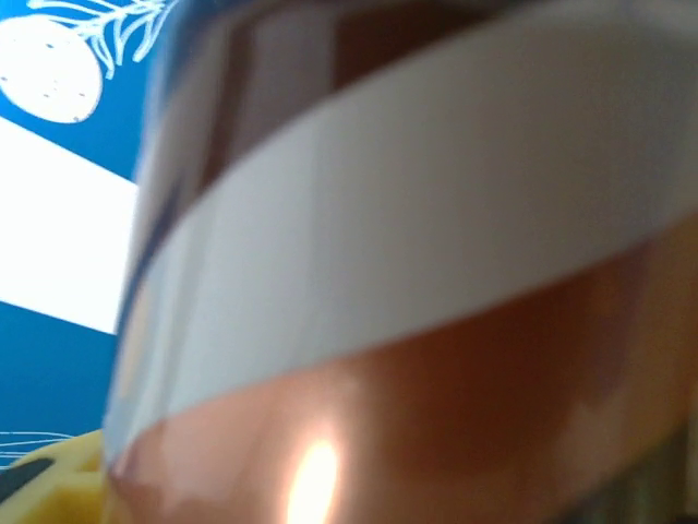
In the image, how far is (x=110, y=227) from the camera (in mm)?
271

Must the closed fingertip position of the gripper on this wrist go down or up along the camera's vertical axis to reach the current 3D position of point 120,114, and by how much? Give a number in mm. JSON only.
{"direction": "up", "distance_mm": 115}

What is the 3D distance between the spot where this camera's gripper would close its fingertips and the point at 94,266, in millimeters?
256

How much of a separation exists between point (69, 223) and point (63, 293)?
0.057 m

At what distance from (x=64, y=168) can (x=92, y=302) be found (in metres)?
0.102

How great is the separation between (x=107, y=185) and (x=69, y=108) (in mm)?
46

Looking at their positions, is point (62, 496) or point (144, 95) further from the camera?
point (144, 95)

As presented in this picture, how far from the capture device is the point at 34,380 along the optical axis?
329mm

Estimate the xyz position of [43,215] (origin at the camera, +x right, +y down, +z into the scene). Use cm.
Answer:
(-18.3, -2.8, 25.5)

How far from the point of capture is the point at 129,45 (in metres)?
0.216

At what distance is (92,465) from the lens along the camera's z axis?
2.51 inches

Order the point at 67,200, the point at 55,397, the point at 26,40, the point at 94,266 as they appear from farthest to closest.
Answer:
the point at 55,397 → the point at 94,266 → the point at 67,200 → the point at 26,40

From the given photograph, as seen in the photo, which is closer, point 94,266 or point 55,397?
point 94,266

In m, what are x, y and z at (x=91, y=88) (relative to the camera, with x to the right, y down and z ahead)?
(-0.135, -0.091, 0.223)

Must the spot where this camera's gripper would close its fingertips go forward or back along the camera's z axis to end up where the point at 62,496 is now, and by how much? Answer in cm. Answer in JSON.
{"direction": "back", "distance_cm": 3.6}

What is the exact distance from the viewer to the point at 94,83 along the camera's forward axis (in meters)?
0.222

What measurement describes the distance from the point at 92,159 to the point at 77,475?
0.760 feet

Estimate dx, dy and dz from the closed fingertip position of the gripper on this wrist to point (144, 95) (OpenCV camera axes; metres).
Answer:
(-0.111, -0.124, 0.137)

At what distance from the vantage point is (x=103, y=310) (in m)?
0.306

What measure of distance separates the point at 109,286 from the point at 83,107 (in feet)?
0.404

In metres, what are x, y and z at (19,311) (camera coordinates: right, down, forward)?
(-0.224, 0.034, 0.290)

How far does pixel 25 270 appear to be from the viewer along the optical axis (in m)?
0.273

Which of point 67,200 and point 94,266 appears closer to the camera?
point 67,200

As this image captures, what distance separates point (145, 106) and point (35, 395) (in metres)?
0.258

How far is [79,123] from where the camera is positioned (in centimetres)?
23.1

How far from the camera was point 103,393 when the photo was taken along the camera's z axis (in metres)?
0.355

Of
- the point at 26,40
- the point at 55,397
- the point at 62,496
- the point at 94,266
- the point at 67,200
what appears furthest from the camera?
the point at 55,397
